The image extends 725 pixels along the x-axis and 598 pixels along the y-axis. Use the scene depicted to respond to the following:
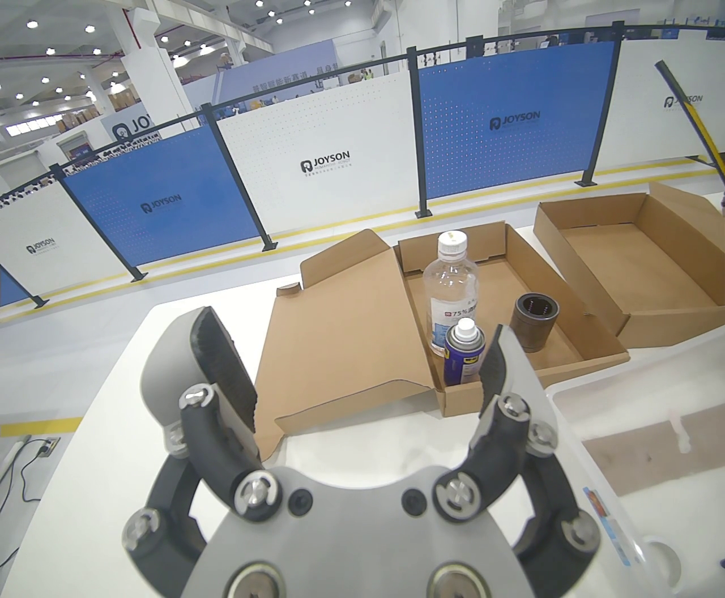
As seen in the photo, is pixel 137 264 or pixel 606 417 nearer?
pixel 606 417

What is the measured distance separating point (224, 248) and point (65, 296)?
181.8 centimetres

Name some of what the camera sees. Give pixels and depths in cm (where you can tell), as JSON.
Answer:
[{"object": "blue spray can", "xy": [462, 353], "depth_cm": 29.7}, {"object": "dark metal sleeve", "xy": [534, 319], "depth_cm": 33.2}, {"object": "clear bottle", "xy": [451, 289]}]

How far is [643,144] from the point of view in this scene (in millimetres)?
2044

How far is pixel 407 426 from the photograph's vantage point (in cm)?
34.1

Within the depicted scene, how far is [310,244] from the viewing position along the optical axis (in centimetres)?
235.3

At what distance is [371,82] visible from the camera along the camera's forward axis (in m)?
1.81

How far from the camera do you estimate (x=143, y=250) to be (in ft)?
8.31

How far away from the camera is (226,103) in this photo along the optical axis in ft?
6.18

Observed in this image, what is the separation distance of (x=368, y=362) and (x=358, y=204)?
7.452 ft

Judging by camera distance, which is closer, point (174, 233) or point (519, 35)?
point (519, 35)

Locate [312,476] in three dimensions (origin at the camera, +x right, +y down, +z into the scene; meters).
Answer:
(-0.053, 0.199, 0.319)

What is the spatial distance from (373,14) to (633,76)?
79.81 inches

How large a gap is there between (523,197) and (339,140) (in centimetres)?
159.2

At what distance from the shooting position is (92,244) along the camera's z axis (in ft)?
8.22

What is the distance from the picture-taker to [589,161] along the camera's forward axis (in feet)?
7.12

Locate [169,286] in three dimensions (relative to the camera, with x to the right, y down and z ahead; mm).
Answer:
(-1656, -208, 2340)

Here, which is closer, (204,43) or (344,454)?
(344,454)
